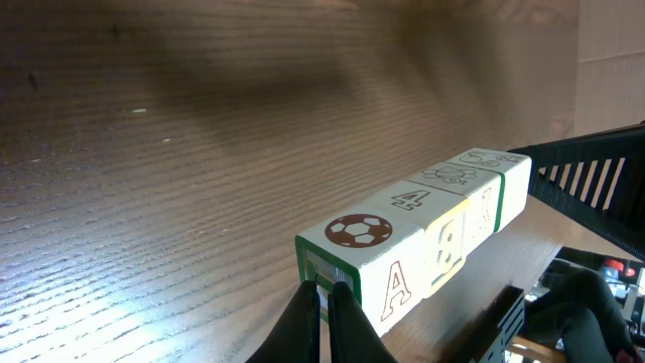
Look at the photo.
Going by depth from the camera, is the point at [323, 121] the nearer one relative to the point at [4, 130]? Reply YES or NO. NO
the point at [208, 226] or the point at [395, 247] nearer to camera It looks like the point at [395, 247] is nearer.
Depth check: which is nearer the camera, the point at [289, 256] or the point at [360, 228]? The point at [360, 228].
